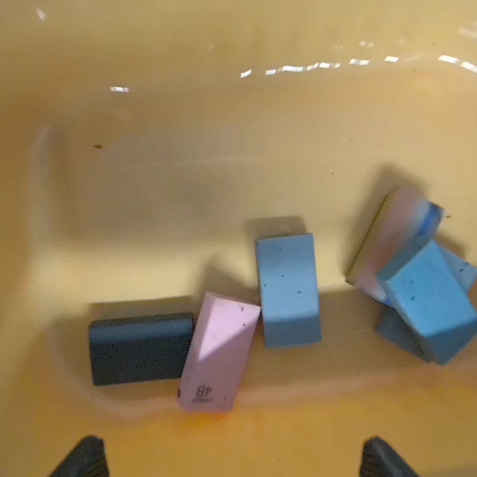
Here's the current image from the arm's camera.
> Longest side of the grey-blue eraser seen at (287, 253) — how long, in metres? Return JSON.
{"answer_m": 0.043}
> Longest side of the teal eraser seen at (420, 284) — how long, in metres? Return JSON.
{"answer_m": 0.045}
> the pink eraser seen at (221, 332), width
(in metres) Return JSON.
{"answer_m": 0.024}
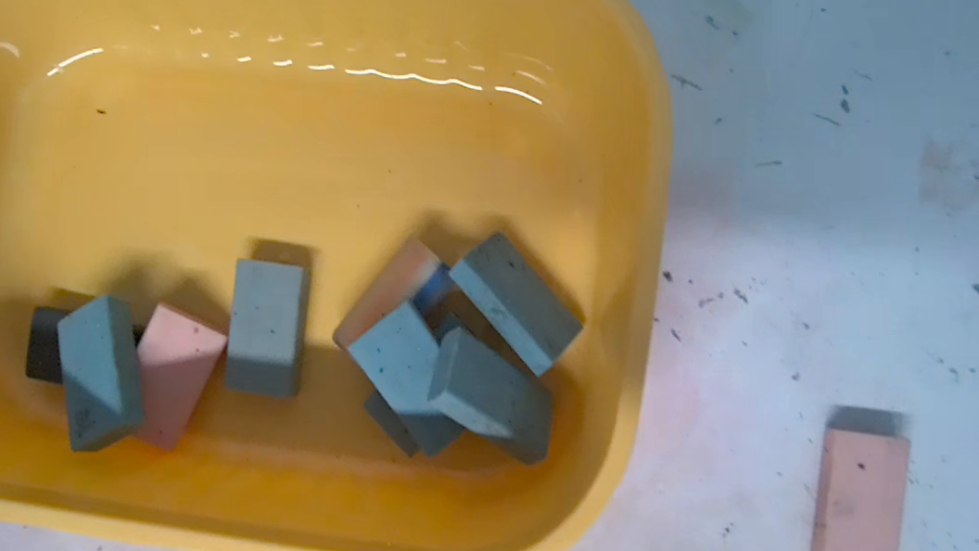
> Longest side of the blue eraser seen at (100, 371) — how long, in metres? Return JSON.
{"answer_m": 0.046}
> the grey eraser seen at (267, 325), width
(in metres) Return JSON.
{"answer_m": 0.027}
